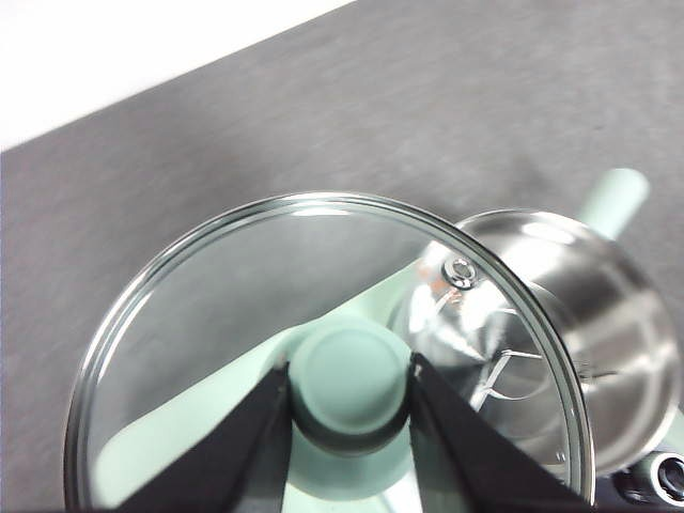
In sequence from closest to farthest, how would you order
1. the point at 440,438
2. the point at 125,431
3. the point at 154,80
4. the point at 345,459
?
the point at 440,438 < the point at 345,459 < the point at 125,431 < the point at 154,80

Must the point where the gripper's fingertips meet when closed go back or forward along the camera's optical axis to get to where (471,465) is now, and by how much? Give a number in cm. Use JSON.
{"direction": "back", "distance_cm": 4.7}

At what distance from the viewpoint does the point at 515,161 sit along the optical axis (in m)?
0.493

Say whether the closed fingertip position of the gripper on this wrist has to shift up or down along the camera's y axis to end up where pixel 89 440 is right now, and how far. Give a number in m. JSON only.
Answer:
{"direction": "down", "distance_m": 0.026}

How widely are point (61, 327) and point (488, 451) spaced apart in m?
0.415

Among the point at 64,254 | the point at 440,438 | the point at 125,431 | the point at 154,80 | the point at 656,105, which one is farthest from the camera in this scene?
the point at 656,105

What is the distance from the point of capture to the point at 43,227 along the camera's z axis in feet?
1.427

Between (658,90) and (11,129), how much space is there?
0.667 meters

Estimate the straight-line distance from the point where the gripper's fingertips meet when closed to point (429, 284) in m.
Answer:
0.072

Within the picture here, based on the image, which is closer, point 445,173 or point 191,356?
point 191,356

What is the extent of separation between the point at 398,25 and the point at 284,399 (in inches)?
21.49

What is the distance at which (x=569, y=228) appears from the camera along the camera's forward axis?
30.9 cm

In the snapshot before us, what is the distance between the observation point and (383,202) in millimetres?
191

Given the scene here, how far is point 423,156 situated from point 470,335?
1.093 feet

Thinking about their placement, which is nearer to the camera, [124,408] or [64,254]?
[124,408]

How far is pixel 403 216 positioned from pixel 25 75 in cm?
39.0

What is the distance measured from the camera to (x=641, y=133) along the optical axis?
1.703ft

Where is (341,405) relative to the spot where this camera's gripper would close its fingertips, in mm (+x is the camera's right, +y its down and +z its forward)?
(-3, 3, -15)

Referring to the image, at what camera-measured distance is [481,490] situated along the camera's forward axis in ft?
0.231

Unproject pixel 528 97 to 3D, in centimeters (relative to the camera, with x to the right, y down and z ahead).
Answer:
(19.3, -17.2, 52.7)

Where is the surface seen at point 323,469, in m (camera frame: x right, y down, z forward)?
(-0.007, 0.052, 0.118)

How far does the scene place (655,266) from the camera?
45.9cm

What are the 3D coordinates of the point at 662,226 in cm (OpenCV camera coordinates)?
(30.4, -3.0, 47.6)

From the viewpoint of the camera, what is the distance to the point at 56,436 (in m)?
0.368

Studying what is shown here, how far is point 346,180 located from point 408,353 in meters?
0.368

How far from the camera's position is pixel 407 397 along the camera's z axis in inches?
4.34

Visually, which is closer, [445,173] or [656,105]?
[445,173]
